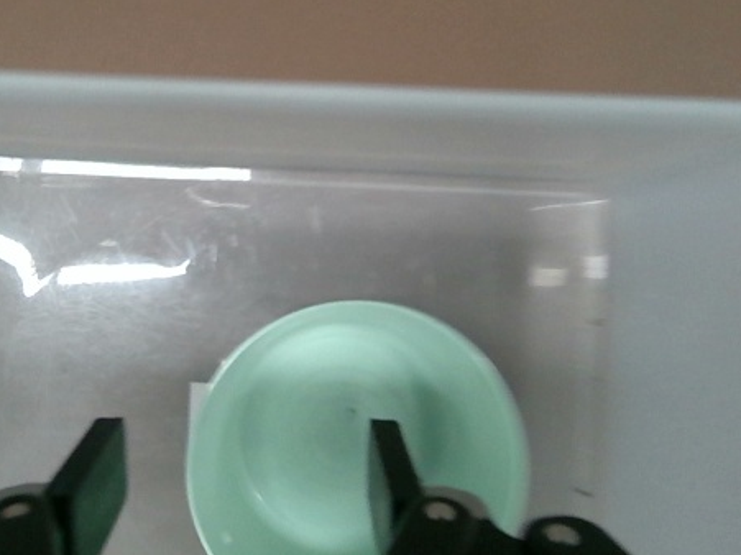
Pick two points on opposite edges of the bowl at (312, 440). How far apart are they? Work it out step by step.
Actual size ≈ 12.6 cm
Edges: (194, 524), (500, 374)
Size in pixels = √((500 - 194)² + (524 - 374)²) = 341 px
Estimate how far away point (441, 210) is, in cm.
27.3
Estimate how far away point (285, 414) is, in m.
0.269
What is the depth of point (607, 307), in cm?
27.1
